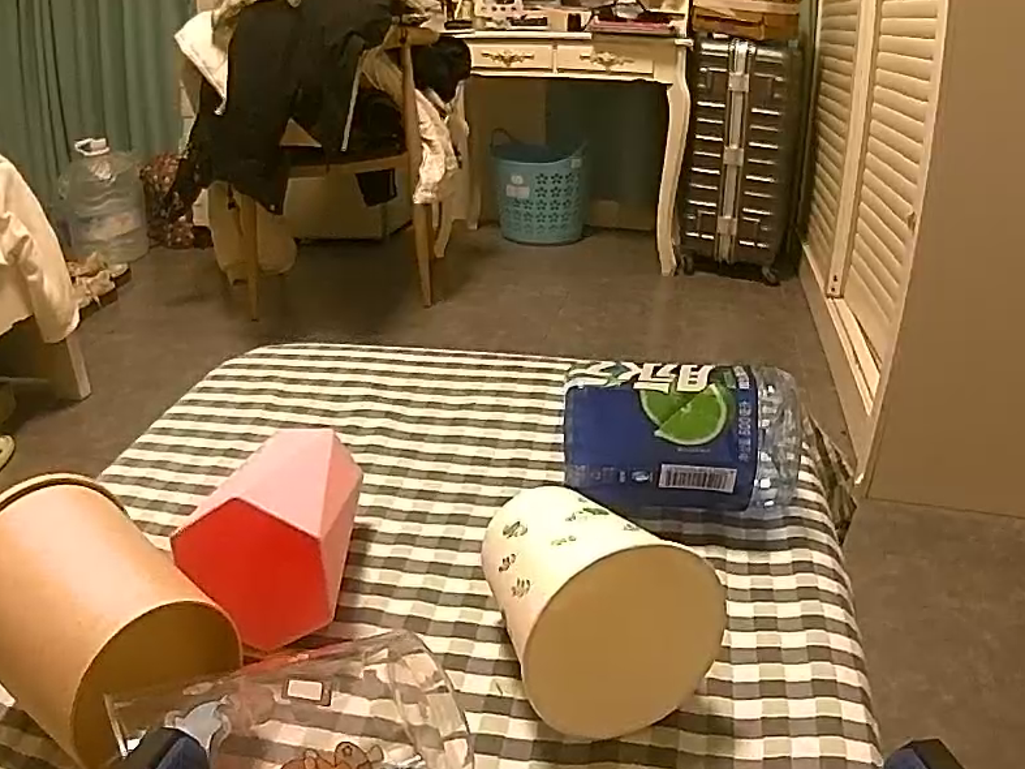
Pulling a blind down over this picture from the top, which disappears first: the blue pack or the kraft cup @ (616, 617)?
the blue pack
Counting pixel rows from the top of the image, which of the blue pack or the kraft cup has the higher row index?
the kraft cup
